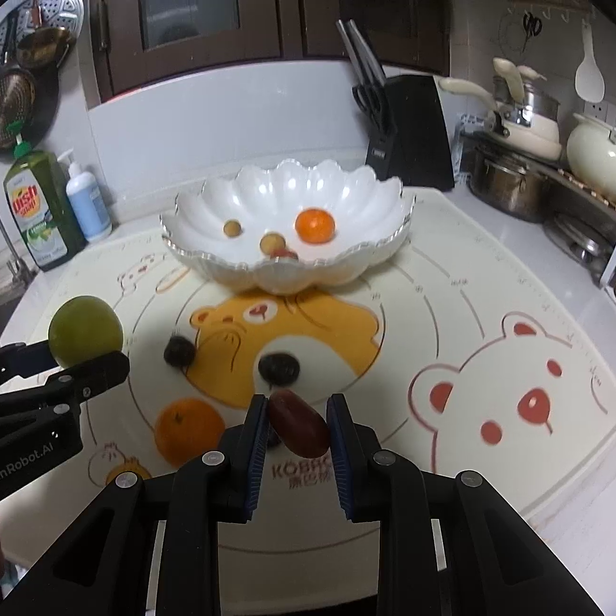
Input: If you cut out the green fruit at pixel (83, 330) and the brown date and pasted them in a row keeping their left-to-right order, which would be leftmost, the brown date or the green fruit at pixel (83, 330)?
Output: the green fruit
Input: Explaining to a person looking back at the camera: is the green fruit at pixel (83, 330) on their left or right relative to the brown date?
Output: right
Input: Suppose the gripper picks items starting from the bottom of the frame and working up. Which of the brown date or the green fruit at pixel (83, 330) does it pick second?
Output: the green fruit
